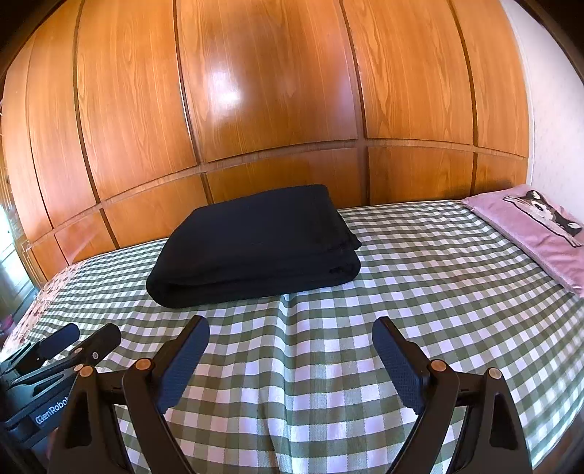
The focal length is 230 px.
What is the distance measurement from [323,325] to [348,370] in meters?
0.06

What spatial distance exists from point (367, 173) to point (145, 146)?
1.793 ft

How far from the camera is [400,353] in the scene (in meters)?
0.08

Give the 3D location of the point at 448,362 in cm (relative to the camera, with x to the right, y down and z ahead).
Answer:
(15.5, 10.9, 16.4)

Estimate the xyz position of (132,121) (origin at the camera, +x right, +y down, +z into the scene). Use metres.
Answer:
(-0.379, -0.309, 0.360)

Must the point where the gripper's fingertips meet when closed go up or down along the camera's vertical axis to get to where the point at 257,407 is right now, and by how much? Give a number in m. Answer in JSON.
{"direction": "down", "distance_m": 0.092}

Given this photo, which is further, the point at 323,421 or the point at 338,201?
the point at 338,201

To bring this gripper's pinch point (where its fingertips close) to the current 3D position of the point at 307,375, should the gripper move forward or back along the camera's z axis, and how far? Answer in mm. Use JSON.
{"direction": "forward", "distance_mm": 54}

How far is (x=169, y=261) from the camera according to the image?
265 mm

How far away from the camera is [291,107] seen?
0.41 meters

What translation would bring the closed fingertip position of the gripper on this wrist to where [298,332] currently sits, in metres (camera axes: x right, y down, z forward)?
(0.004, 0.048, 0.099)

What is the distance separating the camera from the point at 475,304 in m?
0.22

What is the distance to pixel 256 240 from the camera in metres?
0.29

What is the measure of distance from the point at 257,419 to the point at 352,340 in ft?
0.40

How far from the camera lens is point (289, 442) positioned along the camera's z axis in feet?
0.42

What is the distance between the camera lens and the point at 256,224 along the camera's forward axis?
1.040 feet

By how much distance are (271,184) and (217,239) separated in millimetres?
259

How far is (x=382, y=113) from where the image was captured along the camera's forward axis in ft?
1.42

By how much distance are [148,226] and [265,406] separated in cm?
55.7

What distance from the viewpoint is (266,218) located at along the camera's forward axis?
0.33 metres

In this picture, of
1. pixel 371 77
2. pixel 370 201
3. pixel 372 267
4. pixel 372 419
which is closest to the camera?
pixel 372 419

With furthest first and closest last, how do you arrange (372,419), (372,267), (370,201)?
(370,201) > (372,267) > (372,419)

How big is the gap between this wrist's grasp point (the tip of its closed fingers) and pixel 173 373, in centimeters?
7.8

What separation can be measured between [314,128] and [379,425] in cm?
51.8

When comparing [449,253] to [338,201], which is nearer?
[449,253]

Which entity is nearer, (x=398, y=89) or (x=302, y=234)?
(x=302, y=234)

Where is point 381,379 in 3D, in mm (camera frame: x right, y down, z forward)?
(80, 115, 168)
